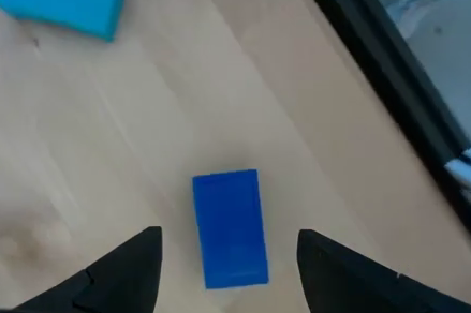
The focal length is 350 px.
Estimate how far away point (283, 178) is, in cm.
20.1
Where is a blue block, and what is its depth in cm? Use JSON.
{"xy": [230, 227], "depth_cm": 18.5}
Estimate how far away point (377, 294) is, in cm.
6.5
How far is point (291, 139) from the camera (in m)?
0.20
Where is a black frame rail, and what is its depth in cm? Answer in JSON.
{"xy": [408, 104], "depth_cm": 19.3}
